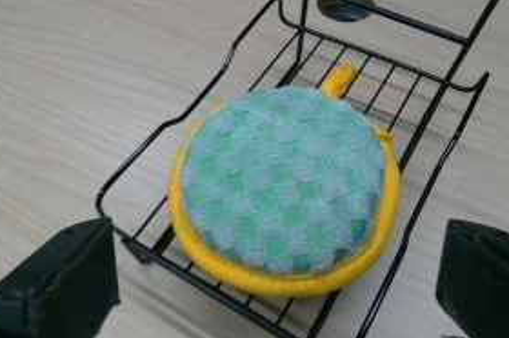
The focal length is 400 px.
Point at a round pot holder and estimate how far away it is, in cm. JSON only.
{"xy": [282, 195], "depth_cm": 18.8}
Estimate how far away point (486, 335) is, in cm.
8.0
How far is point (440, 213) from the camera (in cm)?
25.2
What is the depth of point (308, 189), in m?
0.188
